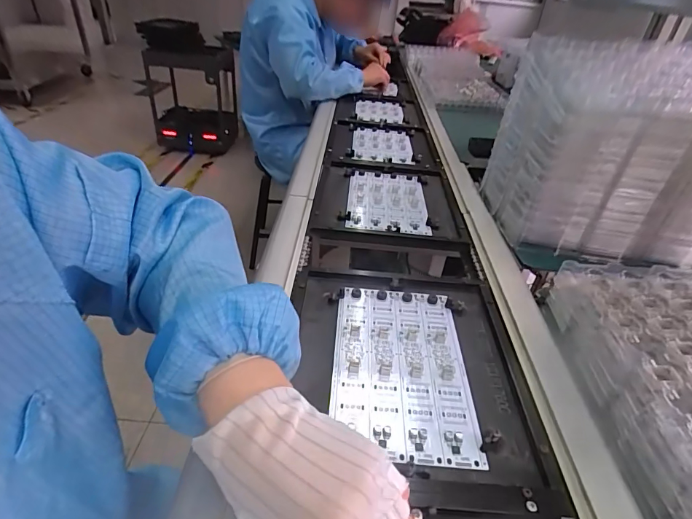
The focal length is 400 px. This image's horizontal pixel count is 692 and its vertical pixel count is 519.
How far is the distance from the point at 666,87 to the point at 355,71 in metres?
0.875

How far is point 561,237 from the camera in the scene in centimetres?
57.2

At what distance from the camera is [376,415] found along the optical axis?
0.355m

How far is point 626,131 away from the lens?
1.591 feet

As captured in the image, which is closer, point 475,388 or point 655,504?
point 655,504

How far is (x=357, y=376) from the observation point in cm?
38.9

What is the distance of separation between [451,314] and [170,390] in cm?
32.4

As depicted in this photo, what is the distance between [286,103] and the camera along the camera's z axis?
1.347 meters

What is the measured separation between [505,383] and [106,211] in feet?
1.222

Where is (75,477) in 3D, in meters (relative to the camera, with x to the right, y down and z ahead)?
(-0.162, 0.131, 0.242)

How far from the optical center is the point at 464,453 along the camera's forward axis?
33.2 cm

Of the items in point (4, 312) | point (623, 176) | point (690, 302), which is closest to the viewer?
point (4, 312)

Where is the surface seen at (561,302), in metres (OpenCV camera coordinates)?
(0.241, 0.048, 0.454)

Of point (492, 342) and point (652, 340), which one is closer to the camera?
point (652, 340)

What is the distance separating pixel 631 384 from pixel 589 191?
0.287 m

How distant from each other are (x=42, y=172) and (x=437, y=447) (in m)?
0.341

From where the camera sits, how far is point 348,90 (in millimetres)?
1264

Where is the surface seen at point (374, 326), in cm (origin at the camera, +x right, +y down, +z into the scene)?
(3.2, 7.3, 44.4)

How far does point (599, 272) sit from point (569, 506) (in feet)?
0.845

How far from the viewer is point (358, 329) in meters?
0.437

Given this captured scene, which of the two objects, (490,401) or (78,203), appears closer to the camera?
(78,203)

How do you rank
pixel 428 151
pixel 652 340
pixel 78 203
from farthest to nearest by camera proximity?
pixel 428 151 → pixel 652 340 → pixel 78 203

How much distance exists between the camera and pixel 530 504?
292 millimetres
